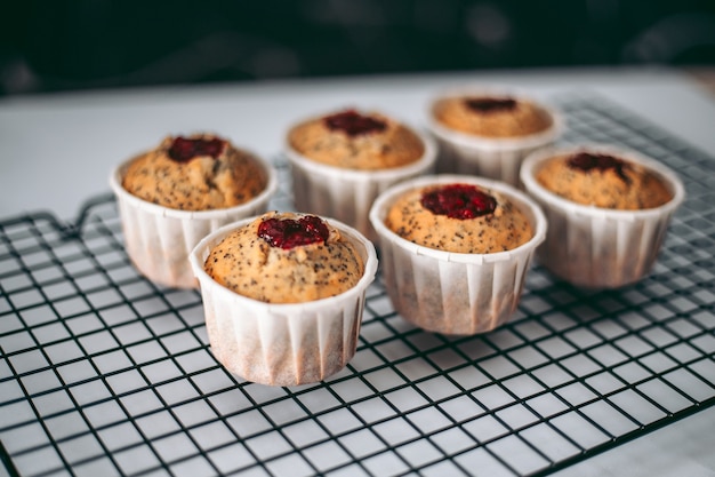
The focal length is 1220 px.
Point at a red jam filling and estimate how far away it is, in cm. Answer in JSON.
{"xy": [459, 201], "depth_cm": 49.6}
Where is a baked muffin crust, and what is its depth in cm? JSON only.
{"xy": [284, 264], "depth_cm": 45.1}
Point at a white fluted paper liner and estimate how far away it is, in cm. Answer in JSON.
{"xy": [286, 324], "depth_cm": 44.4}
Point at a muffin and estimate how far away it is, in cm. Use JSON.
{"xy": [283, 296], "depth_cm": 44.6}
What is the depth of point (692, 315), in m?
0.53
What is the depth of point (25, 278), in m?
0.53
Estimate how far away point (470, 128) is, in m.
0.60
